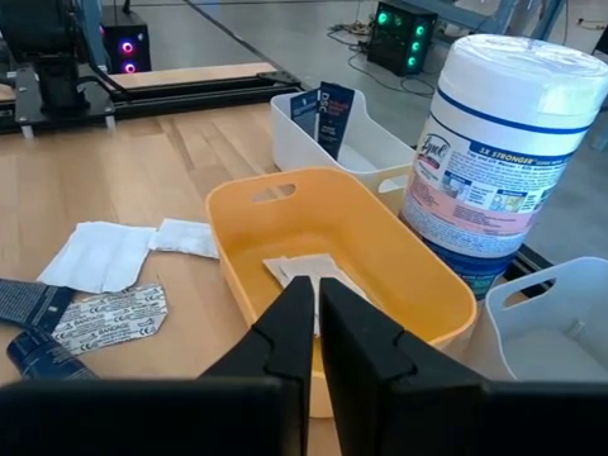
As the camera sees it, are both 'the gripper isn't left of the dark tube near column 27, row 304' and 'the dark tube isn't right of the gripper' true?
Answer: Yes
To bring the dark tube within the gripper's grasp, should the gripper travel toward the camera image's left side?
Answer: Yes
